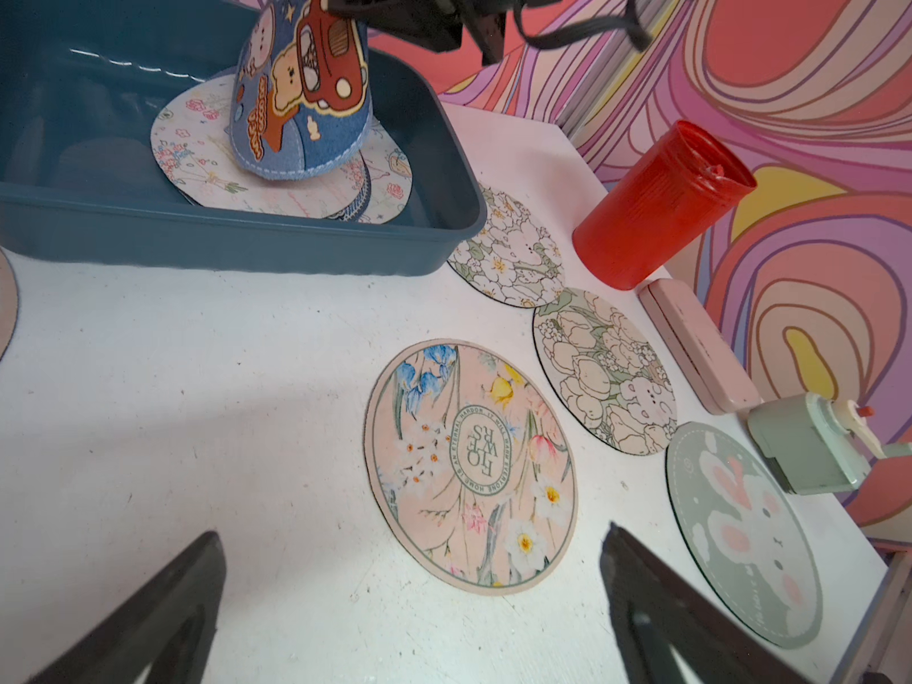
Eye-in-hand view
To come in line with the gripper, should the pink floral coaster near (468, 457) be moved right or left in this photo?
Left
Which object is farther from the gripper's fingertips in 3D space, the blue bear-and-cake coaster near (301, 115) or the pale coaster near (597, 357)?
The pale coaster
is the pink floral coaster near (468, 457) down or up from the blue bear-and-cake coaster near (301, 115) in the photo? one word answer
Down
